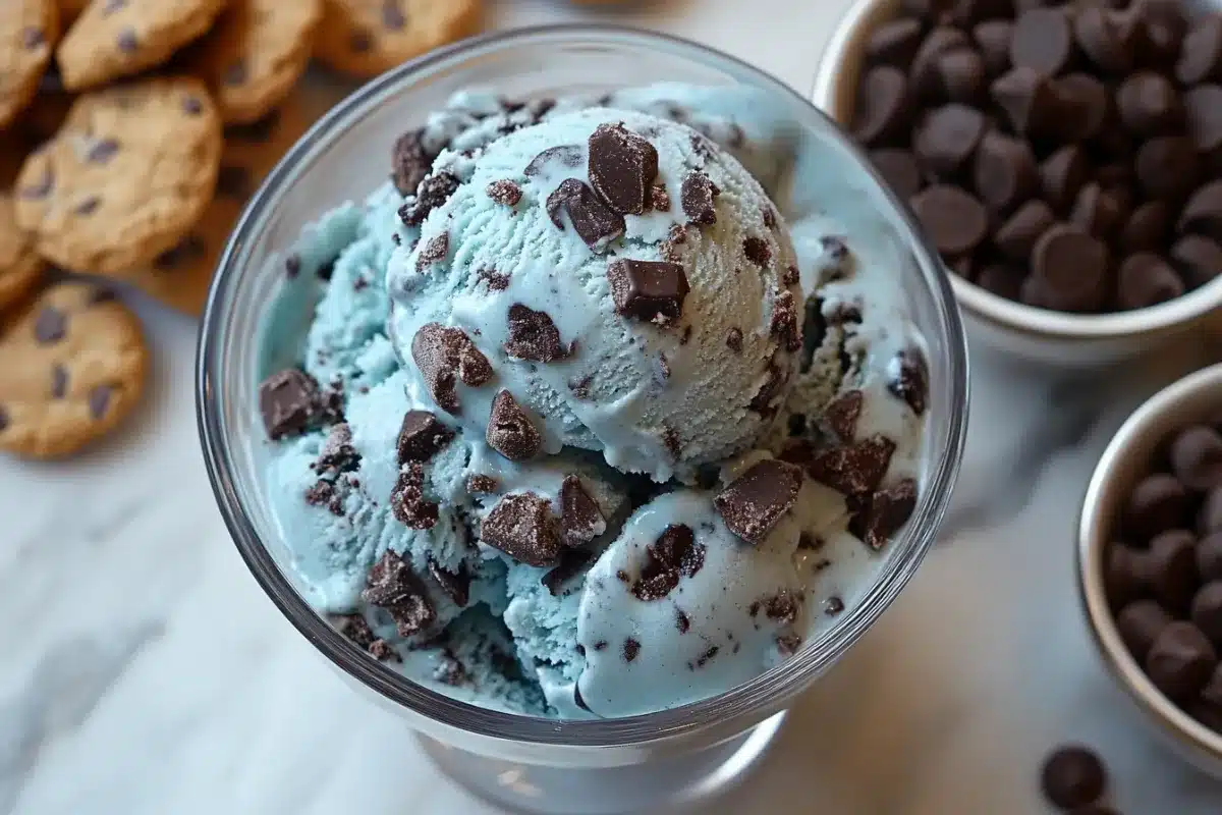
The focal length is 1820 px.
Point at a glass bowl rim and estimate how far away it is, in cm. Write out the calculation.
Location: (538, 726)
Endpoints: (220, 262), (892, 598)
Apparent size = √((892 − 220)² + (598 − 262)²) = 751 px
Physical size ≈ 10.6 cm
Distance = focal length × physical size ÷ apparent size = 1820 × 10.6 ÷ 751 = 25.7 cm
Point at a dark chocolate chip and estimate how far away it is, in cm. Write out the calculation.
Location: (622, 167)
Endpoints: (609, 124), (635, 214)
Apparent size = √((635 − 609)² + (214 − 124)²) = 94 px
Physical size ≈ 1.3 cm
Distance = focal length × physical size ÷ apparent size = 1820 × 1.3 ÷ 94 = 25.2 cm
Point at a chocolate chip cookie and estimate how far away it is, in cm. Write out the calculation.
Location: (122, 175)
Endpoints: (39, 249), (210, 99)
Apparent size = √((210 − 39)² + (249 − 99)²) = 227 px
Physical size ≈ 4.2 cm
Distance = focal length × physical size ÷ apparent size = 1820 × 4.2 ÷ 227 = 33.7 cm
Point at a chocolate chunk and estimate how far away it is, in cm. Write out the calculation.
Location: (759, 498)
Endpoints: (728, 528), (793, 466)
Apparent size = √((793 − 728)² + (528 − 466)²) = 90 px
Physical size ≈ 1.2 cm
Distance = focal length × physical size ÷ apparent size = 1820 × 1.2 ÷ 90 = 24.3 cm
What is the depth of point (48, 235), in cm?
33.5
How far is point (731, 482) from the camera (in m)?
0.254
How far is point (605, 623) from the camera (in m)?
0.248
